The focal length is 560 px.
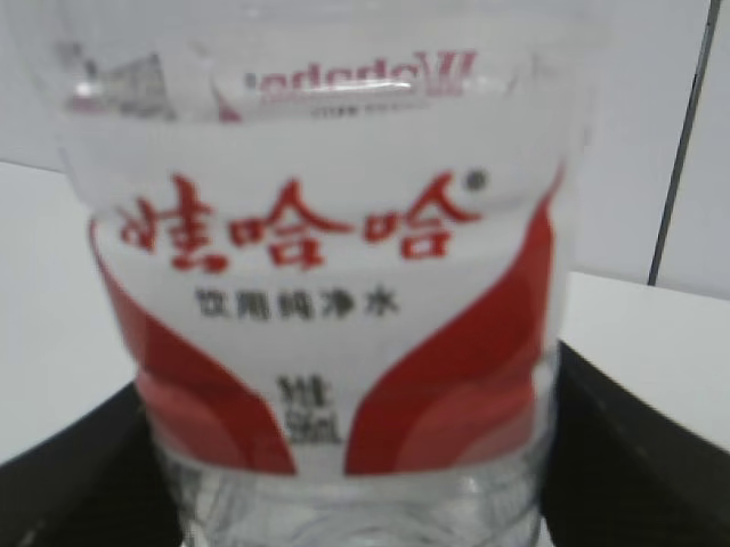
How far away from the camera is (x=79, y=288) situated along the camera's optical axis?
319 millimetres

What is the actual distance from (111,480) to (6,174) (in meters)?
0.514

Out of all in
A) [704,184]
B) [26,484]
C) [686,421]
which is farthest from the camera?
[704,184]

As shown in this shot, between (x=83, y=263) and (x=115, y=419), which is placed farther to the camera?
(x=83, y=263)

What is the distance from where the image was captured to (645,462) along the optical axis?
70 mm

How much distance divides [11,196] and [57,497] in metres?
0.463

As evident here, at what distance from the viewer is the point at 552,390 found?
96mm

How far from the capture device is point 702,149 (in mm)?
255

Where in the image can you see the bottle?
(332, 286)

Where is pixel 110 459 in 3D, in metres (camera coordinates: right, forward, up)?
(-0.035, 0.076, -0.028)

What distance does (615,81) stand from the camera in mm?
257

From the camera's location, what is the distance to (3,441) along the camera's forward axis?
221 millimetres

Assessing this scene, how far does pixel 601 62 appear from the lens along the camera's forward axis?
256 millimetres

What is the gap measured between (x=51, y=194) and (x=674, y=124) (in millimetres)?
436

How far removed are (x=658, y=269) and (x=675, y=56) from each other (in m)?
0.107

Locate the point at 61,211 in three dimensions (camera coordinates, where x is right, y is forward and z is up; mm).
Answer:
(-227, 419, 31)

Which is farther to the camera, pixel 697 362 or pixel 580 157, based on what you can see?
pixel 580 157

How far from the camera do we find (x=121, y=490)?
0.080 m
